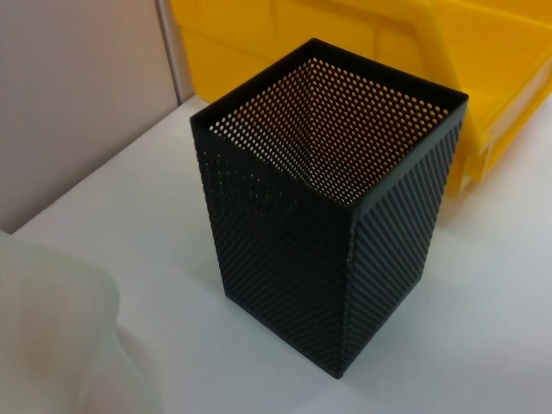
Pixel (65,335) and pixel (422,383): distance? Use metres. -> 0.150 m
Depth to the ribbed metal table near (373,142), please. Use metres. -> No ribbed metal table in view
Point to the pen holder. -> (329,216)
